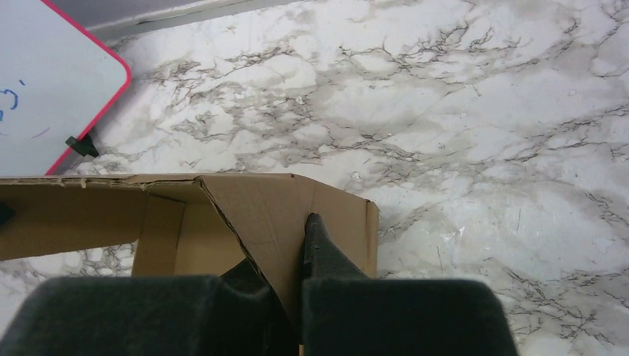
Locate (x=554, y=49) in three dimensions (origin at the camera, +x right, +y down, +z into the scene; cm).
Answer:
(24.8, -13.6, 33.1)

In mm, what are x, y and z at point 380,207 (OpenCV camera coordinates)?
(70, 30, 352)

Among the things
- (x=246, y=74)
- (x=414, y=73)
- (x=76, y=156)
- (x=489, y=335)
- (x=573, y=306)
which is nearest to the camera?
(x=489, y=335)

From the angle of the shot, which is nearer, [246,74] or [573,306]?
[573,306]

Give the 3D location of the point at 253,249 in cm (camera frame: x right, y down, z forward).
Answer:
(-1.7, 1.9, 8.8)

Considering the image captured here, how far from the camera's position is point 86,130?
1.527 ft

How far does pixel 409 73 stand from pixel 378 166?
11.5cm

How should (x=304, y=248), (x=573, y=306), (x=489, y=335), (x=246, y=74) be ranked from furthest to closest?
(x=246, y=74), (x=573, y=306), (x=304, y=248), (x=489, y=335)

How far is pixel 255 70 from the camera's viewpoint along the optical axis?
0.43 metres

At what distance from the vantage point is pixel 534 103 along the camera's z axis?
0.33 m

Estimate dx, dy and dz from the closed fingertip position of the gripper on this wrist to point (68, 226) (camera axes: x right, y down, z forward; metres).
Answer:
(-0.205, 0.021, 0.121)

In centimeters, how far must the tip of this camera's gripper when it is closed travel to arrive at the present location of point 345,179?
22.4

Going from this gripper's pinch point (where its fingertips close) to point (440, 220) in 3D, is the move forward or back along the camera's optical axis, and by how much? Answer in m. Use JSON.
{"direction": "forward", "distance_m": 0.183}

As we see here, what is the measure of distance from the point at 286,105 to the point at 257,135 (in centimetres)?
5.3

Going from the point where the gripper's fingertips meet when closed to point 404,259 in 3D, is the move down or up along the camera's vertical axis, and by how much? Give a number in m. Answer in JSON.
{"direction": "down", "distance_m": 0.064}

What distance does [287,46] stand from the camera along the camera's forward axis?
42.5 centimetres

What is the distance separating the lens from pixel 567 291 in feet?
0.95

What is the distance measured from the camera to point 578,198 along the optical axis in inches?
11.85

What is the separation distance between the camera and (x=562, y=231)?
30.0cm

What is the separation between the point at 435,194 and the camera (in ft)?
1.11

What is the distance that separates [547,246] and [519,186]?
61 mm

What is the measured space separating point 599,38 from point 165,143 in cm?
52.4

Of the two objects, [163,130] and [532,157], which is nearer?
[532,157]

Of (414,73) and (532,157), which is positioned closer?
(532,157)

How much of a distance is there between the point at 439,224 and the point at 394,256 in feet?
0.19

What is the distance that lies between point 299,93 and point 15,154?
1.350 ft

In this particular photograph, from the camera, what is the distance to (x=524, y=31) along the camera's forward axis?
0.34 metres
